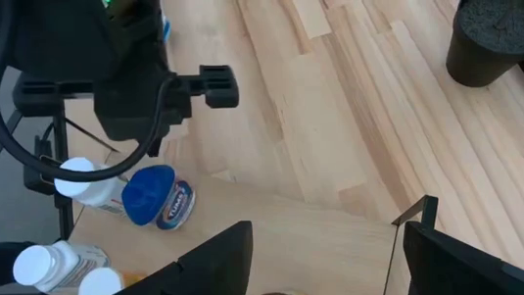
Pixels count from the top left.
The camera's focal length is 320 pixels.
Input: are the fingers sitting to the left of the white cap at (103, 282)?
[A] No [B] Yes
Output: A
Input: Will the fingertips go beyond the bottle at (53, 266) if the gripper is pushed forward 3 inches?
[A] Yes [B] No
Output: B
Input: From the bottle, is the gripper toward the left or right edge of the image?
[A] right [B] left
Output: A
